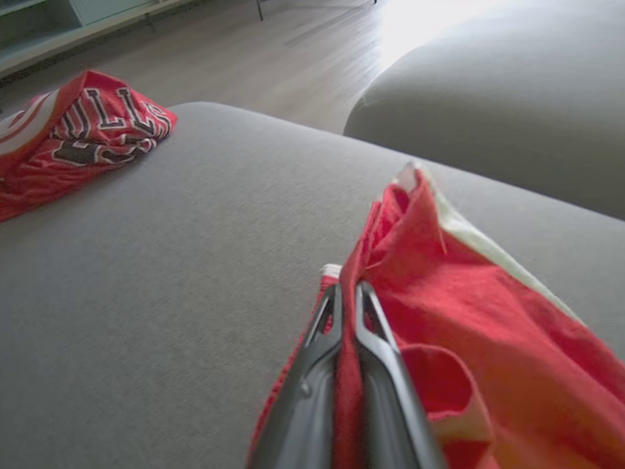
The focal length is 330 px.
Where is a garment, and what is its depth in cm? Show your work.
Location: (92, 124)
Opposite edges: (41, 95), (85, 182)
Span in pixels = sqrt((85 - 41)^2 + (182 - 95)^2) = 97 px
True span: about 9.9 cm
Distance from the camera = focal length * true span / span in pixels = 330 * 9.9 / 97 = 33.7 cm
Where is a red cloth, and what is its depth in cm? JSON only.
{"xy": [529, 392], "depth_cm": 13.1}
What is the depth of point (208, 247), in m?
0.258
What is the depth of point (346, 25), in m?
1.767
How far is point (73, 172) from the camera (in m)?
0.316
